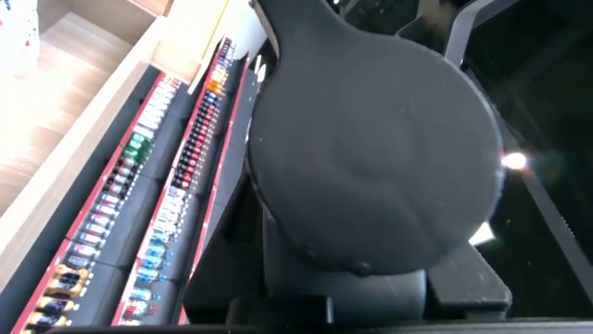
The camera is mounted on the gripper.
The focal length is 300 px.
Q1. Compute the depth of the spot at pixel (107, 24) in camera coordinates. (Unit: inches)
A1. 38.9 in.

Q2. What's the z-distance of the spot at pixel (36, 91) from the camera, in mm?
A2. 762 mm.

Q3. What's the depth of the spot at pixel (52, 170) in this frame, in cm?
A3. 56.3 cm.

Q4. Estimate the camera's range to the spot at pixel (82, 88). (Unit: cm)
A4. 84.3 cm.

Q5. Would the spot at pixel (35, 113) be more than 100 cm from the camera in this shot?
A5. No.

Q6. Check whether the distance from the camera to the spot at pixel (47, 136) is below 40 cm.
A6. No.

